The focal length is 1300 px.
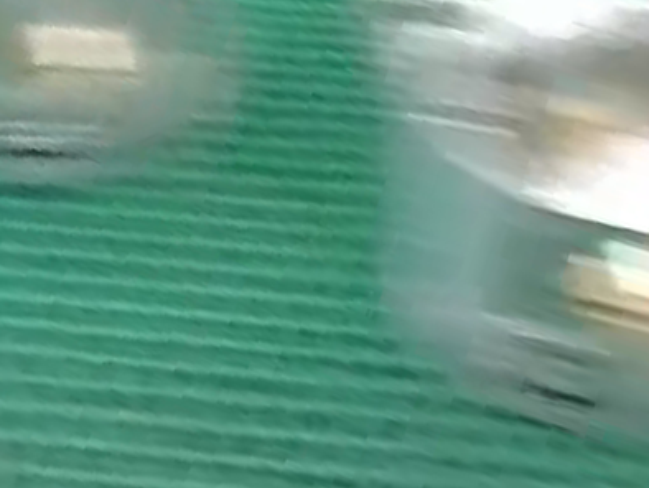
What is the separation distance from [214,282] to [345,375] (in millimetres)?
61

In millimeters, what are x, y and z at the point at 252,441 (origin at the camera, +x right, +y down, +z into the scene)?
(-21, 56, 377)

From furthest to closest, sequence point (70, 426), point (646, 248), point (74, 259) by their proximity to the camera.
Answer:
point (74, 259), point (70, 426), point (646, 248)

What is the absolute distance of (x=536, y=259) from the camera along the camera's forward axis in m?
0.354

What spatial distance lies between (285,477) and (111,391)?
6.1 cm

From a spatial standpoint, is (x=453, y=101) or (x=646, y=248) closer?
(x=646, y=248)

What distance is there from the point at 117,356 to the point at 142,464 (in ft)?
0.136

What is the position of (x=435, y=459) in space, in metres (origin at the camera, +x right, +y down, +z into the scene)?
(0.031, 0.061, 0.371)

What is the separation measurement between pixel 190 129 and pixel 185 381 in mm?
97

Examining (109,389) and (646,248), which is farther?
(109,389)

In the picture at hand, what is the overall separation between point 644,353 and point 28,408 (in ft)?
0.592

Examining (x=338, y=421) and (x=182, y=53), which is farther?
(x=182, y=53)

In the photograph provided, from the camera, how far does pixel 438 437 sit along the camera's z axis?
37.6cm

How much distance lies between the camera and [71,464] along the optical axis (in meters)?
0.371

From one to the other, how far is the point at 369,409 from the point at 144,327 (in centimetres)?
7.8

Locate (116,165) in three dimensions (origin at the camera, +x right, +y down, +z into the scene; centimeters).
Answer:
(-7.1, -2.7, 44.4)

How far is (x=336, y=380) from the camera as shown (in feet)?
1.286

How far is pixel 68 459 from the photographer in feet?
1.220

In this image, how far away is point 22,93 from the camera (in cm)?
42.9

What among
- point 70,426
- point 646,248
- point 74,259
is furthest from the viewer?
point 74,259

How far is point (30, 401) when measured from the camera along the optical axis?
1.268ft

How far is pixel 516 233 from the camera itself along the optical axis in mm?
355

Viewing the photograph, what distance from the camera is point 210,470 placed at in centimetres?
37.0
